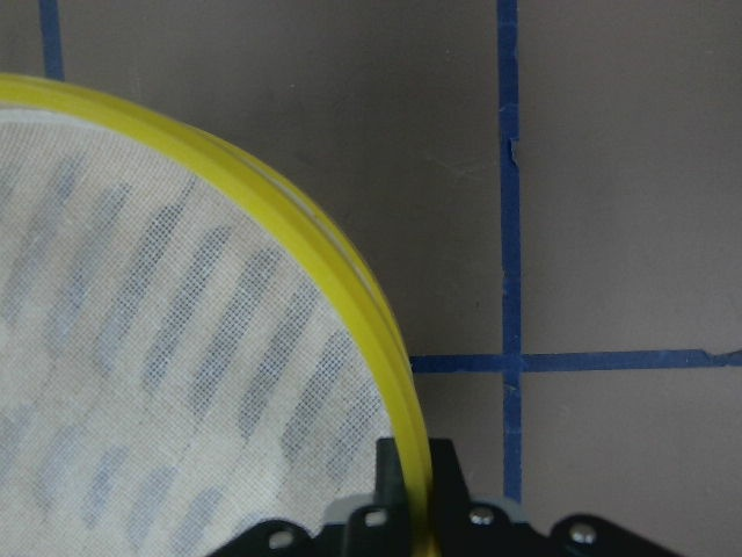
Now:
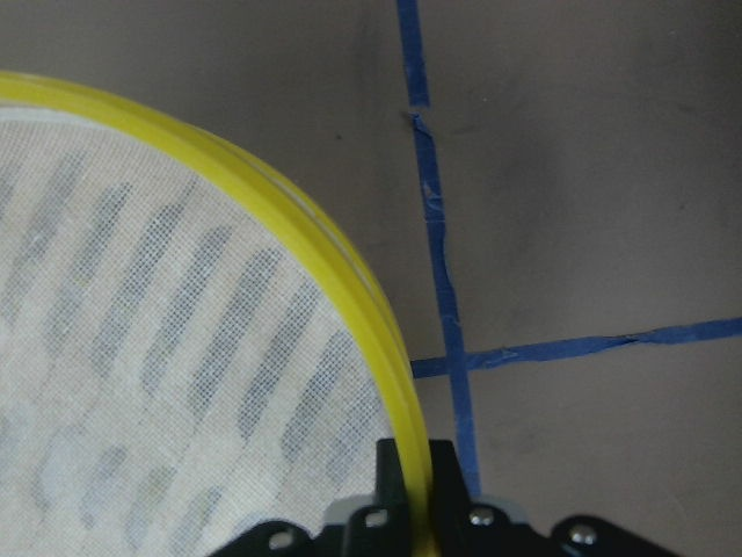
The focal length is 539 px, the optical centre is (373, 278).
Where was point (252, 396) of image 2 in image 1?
moved
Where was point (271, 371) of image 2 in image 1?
moved
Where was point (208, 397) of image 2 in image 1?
moved
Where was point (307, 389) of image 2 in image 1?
moved
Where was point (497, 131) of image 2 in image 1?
hidden
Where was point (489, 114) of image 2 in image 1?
hidden
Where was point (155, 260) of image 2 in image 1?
moved
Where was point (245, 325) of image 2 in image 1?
moved
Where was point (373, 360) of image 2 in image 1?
moved
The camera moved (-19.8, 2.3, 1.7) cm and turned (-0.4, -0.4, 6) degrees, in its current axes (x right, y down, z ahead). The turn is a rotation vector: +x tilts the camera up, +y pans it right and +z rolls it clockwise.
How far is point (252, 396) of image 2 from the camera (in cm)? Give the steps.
Match in image 1: it moved, so can't triangulate
Estimated depth ≈ 15.7 cm
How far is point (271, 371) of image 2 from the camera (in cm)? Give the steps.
Match in image 1: it moved, so can't triangulate
Estimated depth ≈ 15.5 cm
